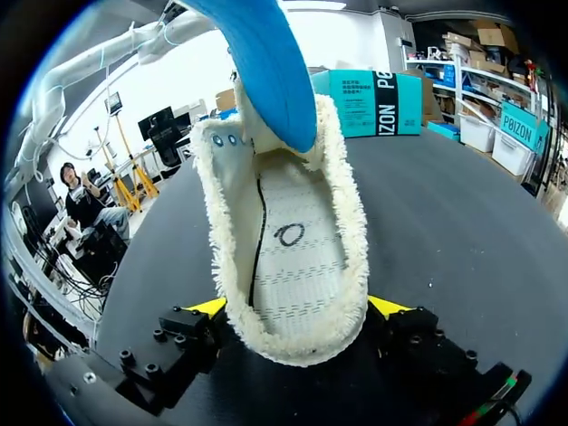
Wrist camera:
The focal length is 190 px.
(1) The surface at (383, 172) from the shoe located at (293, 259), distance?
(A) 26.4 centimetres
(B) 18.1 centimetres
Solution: (B) 18.1 centimetres
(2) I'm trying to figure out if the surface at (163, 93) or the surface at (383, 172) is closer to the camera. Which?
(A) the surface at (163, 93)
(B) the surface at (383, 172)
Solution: (B) the surface at (383, 172)
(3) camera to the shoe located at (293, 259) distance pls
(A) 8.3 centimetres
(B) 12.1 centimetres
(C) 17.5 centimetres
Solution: (B) 12.1 centimetres
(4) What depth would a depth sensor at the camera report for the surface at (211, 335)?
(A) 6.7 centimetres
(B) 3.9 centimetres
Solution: (A) 6.7 centimetres
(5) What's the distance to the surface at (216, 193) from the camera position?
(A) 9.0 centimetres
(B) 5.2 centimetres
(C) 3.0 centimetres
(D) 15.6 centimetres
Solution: (A) 9.0 centimetres
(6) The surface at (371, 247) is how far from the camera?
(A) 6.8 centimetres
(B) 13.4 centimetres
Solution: (B) 13.4 centimetres
